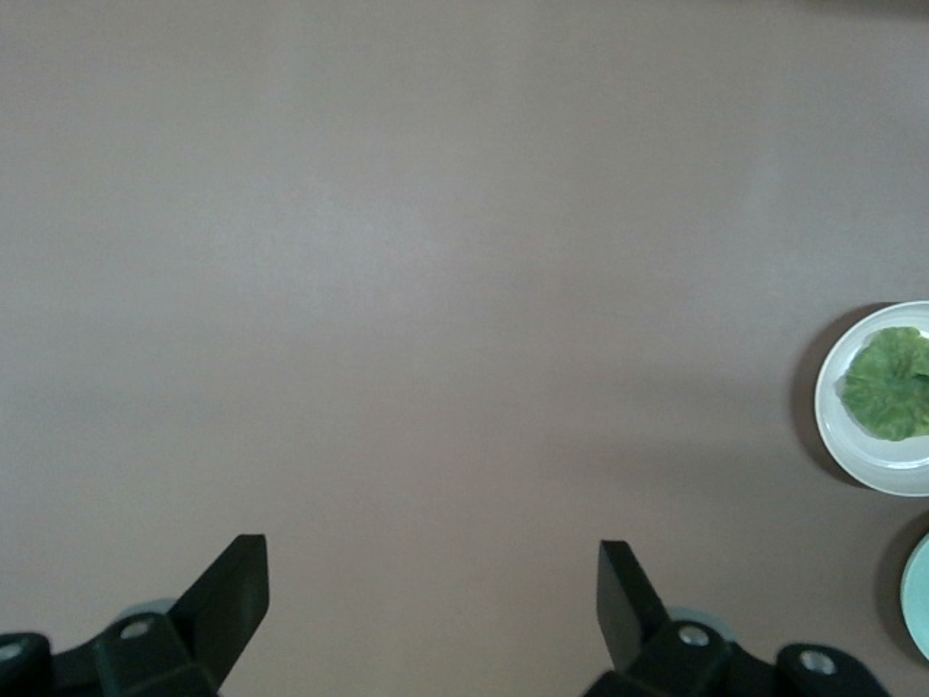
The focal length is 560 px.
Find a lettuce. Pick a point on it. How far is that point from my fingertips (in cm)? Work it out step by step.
Where the fingertips would meet: pixel (433, 567), depth ≈ 16.4 cm
Lettuce: pixel (886, 392), depth ≈ 57.1 cm
Ahead = object depth − fingertip depth = 57.1 − 16.4 = 40.7 cm
Right of the fingertips ≈ 43.8 cm
Down from the fingertips ≈ -2.3 cm
Distance = √(ahead² + right² + down²) = √(40.7² + 43.8² + (-2.3)²) = 59.8 cm
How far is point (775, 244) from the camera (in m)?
0.582
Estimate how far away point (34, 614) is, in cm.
68.1
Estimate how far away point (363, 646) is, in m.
0.655
